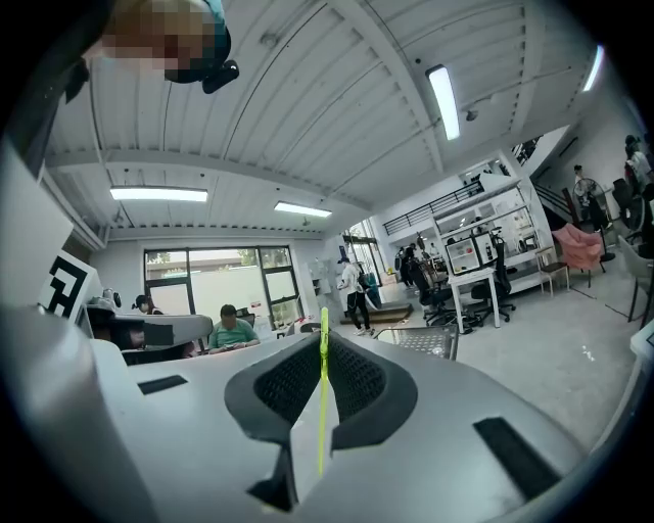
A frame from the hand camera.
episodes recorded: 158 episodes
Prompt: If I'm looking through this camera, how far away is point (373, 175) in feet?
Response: 8.5 feet

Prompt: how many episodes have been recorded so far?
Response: 158 episodes have been recorded so far.

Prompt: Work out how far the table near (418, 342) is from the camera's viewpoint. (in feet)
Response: 2.9 feet

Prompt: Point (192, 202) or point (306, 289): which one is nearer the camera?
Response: point (192, 202)

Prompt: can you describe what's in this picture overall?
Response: it's a fisheye view of a bright indoor workspace with a white ribbed ceiling and big windows at the back. there are desks, office chairs and shelving around the room, and a few people in the background. a grey surface with dark gripper parts fills the foreground.

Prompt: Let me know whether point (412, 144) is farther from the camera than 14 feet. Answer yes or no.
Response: no

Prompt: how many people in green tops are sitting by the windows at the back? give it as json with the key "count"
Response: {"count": 1}

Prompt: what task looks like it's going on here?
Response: it's not clear what the task is, as the gripper doesn't seem to be handling any obvious object.

